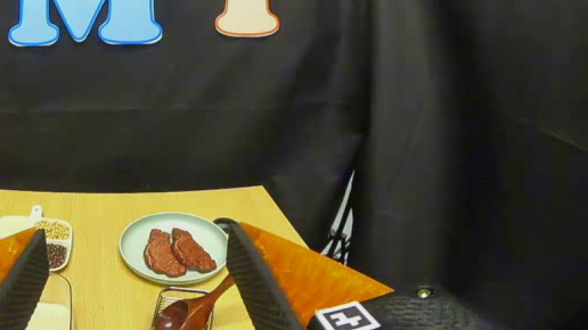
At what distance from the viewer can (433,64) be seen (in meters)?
0.828

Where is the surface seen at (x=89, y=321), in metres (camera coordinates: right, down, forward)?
(-0.256, 0.280, 0.439)

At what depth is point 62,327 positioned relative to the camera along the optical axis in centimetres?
40.6

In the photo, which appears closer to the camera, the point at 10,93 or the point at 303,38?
the point at 10,93

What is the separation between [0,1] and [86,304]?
0.682 metres

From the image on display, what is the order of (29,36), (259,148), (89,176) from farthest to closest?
(259,148)
(89,176)
(29,36)

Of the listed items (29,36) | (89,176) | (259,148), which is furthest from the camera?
(259,148)

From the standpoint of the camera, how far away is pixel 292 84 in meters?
0.929

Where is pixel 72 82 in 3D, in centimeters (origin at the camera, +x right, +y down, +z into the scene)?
(-46.9, -19.3, 66.0)

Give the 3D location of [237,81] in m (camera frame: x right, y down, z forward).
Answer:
(-0.134, -0.228, 0.859)

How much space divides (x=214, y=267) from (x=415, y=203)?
0.528m

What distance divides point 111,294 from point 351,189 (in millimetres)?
756

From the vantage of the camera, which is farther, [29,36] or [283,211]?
[283,211]

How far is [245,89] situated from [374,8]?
42.4cm

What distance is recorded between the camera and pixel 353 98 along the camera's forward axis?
0.991 m

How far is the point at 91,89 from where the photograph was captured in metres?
0.691

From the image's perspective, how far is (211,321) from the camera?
0.430 metres

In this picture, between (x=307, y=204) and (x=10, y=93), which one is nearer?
(x=10, y=93)

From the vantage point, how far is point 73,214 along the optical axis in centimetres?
62.6

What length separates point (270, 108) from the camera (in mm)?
929

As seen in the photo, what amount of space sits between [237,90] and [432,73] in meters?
0.491

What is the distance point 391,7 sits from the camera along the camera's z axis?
2.818ft

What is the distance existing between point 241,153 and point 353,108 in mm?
336
